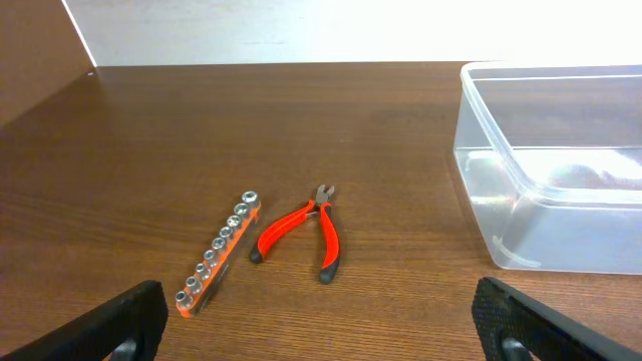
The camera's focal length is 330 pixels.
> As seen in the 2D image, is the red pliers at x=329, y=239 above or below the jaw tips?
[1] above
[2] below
1
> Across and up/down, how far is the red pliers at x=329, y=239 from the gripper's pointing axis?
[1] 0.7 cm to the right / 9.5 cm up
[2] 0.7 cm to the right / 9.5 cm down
2
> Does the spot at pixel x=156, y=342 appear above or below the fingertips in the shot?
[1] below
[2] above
1
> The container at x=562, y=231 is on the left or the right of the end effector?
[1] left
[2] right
2
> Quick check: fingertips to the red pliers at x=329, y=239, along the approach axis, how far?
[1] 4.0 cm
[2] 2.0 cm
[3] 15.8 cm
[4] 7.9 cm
3
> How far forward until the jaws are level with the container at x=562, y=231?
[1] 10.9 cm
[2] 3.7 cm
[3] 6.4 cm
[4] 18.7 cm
1
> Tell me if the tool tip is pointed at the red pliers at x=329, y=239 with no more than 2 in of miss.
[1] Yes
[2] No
2
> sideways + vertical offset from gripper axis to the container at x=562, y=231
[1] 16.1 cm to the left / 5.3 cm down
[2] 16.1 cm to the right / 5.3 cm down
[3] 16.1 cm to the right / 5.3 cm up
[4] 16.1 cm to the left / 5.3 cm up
2
